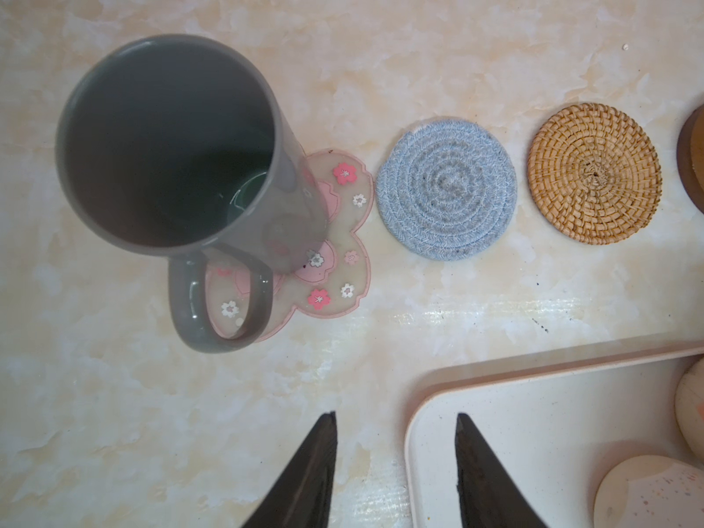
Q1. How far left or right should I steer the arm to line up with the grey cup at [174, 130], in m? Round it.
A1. left 0.11

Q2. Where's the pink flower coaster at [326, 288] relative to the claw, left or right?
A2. left

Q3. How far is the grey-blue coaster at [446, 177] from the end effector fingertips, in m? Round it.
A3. 0.18

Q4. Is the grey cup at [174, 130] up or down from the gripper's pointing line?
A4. up

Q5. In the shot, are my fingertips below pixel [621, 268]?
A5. yes

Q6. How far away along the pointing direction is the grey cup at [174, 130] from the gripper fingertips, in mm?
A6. 94

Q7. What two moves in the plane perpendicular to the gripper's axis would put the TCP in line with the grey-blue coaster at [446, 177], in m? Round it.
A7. right 0.04 / up 0.04

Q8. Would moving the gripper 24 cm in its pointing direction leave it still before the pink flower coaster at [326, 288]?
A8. no

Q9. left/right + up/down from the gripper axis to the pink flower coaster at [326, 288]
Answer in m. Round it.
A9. left 0.05 / down 0.03

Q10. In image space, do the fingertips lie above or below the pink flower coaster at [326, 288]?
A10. below

